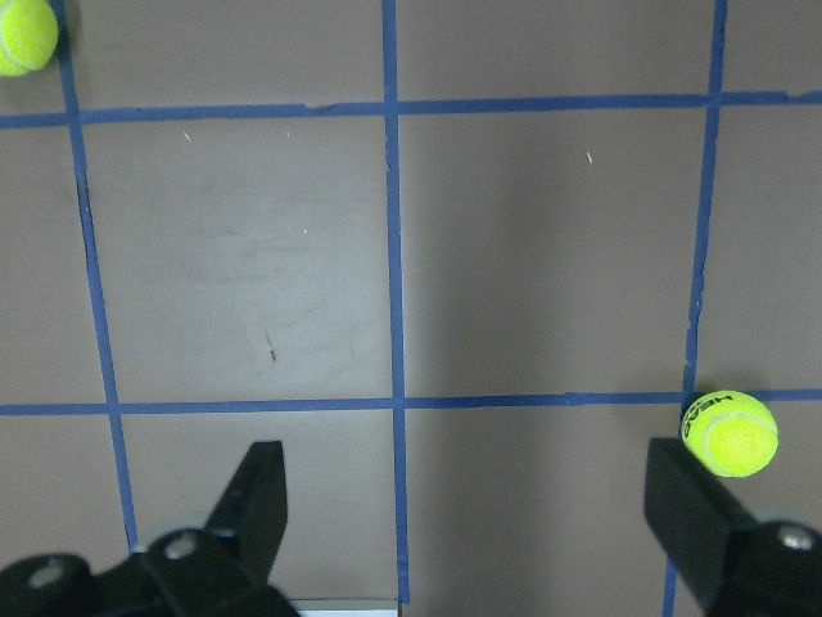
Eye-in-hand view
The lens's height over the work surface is 47.2cm.
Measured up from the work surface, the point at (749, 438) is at 6.1cm.
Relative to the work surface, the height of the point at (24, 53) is 4.3cm.
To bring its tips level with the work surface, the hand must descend 32.6cm.
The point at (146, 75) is 0.0cm above the work surface.
